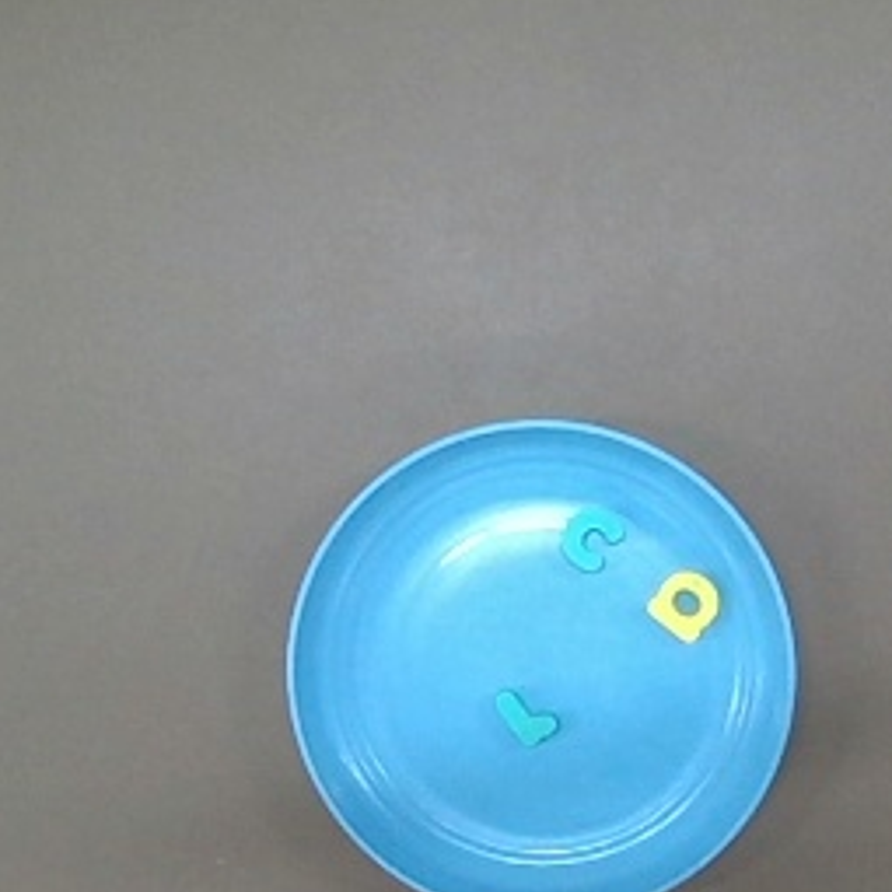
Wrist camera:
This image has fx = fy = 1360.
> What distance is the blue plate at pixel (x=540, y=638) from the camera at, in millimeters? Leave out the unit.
545
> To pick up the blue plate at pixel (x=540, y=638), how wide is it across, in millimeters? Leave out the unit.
197
